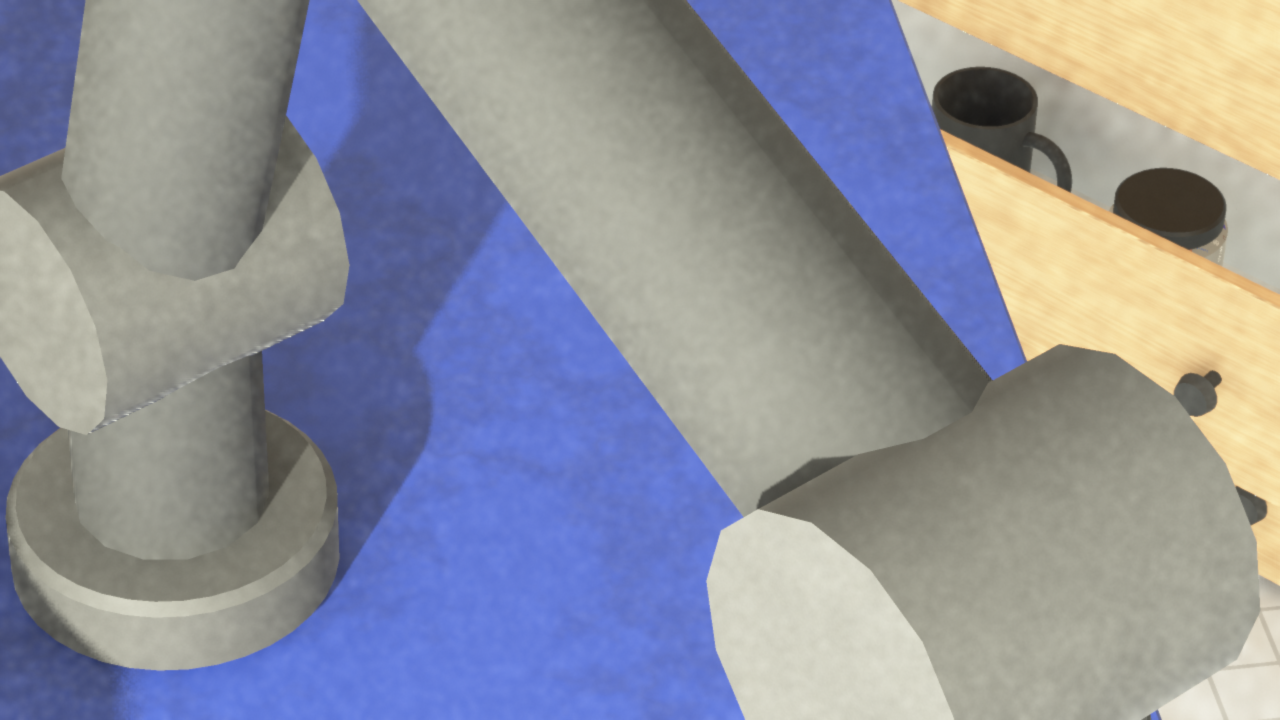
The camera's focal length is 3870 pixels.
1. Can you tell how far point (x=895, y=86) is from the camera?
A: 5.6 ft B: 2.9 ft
A
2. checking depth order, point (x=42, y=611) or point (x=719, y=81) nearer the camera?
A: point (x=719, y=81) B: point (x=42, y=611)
A
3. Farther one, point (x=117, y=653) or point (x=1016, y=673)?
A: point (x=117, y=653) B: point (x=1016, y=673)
A
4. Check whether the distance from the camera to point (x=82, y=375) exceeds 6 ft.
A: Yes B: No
B
